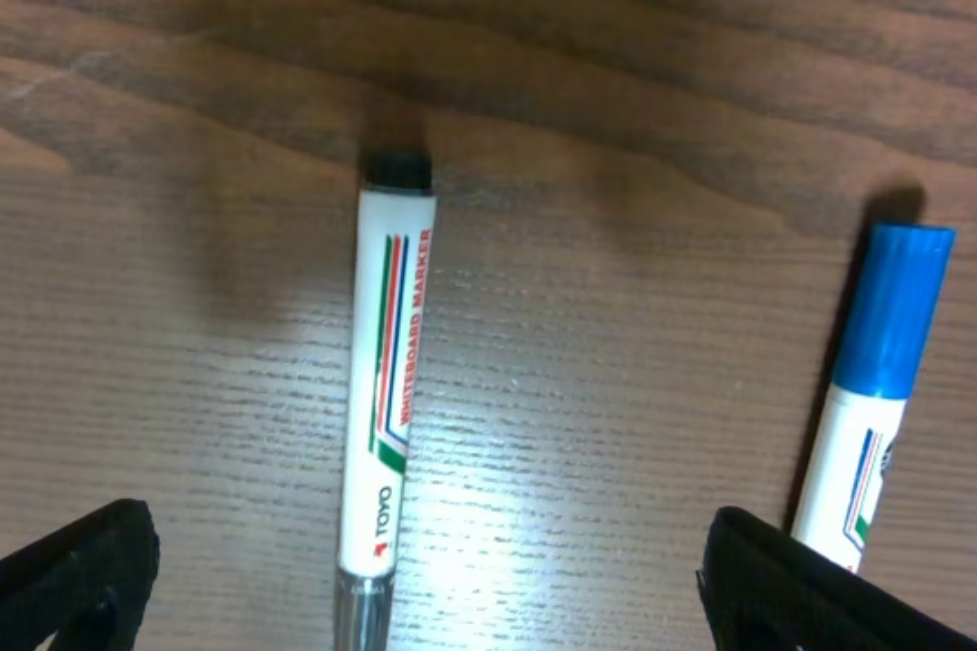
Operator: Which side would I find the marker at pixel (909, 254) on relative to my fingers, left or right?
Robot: Right for the marker at pixel (909, 254).
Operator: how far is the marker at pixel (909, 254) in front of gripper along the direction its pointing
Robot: 0.049m more.
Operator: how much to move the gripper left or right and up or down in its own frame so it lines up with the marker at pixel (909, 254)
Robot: It's 0.105m to the right and 0.031m up.
